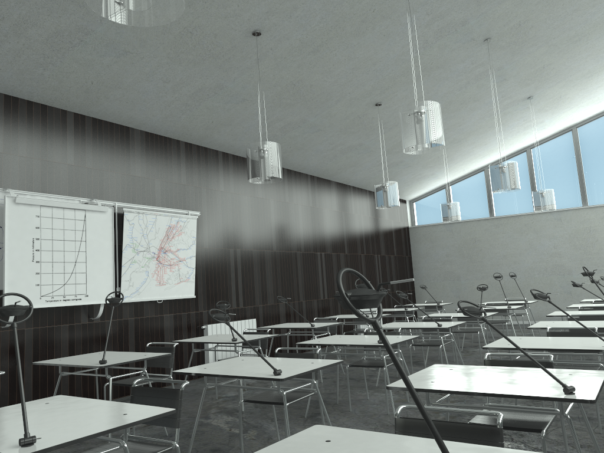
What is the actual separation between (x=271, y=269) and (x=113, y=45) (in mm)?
4458

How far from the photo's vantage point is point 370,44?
6.48 meters

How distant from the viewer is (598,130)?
1172 cm

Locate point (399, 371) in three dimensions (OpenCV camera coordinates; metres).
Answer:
(0.21, 0.31, 1.10)

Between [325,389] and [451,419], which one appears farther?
[325,389]

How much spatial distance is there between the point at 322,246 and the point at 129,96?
16.6 ft

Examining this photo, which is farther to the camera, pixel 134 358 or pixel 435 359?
pixel 435 359

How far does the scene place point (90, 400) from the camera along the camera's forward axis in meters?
2.60

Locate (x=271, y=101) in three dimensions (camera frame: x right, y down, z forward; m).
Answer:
(-0.41, -1.68, 7.04)

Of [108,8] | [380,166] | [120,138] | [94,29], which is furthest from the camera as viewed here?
[380,166]

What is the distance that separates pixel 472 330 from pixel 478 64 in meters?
3.91

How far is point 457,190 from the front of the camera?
1337 centimetres

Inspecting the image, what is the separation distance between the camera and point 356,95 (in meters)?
7.58

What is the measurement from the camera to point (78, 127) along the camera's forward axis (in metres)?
5.97

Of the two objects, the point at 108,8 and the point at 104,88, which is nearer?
the point at 108,8

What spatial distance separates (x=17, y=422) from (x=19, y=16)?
3.68 metres

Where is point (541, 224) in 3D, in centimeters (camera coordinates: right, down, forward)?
(548, -5, 1196)

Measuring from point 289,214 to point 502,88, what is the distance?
13.8ft

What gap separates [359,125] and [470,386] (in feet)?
21.5

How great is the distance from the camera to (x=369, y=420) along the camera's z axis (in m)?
4.46

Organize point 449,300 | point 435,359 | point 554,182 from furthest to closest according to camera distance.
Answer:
point 449,300 > point 554,182 > point 435,359

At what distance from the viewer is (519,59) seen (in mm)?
8040

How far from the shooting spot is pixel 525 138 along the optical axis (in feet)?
38.8
